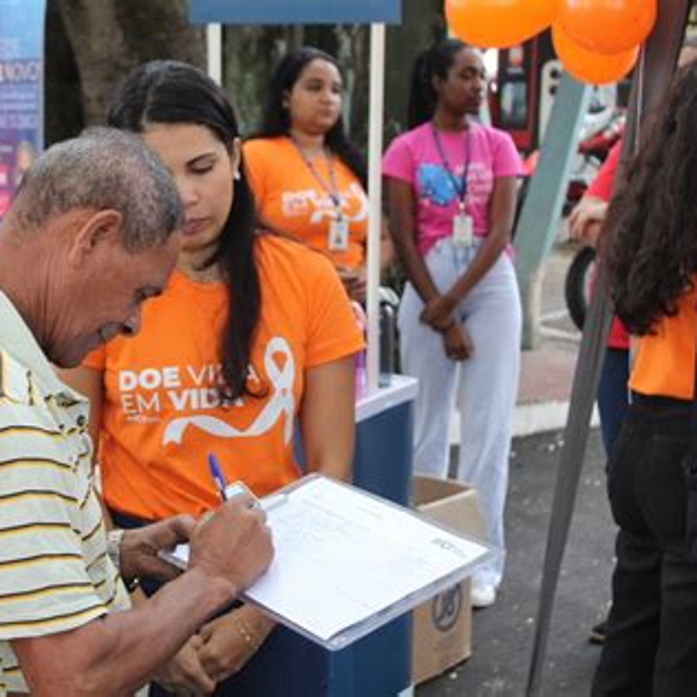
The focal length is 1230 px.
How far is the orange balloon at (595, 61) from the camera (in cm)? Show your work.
Edges: (551, 37), (636, 61)
Physical size ~ 24.6 cm
Size in the image = sqrt((636 - 551)**2 + (61 - 37)**2) = 88 px
Depth = focal length * physical size / size in the image = 1230 * 24.6 / 88 = 343.8 cm
